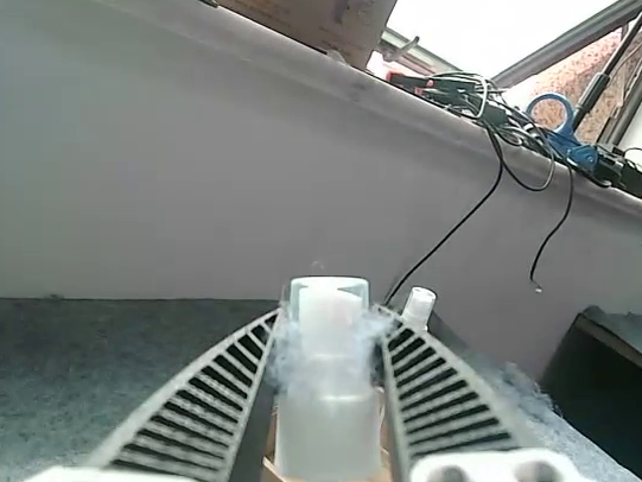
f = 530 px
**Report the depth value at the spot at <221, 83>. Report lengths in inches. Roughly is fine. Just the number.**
18

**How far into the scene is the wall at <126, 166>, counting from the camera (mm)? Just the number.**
437

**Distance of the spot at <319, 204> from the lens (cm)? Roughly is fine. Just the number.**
59

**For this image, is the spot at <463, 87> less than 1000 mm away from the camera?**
Yes.

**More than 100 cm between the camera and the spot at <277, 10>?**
No.

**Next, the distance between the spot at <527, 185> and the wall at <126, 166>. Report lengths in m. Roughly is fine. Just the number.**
0.62

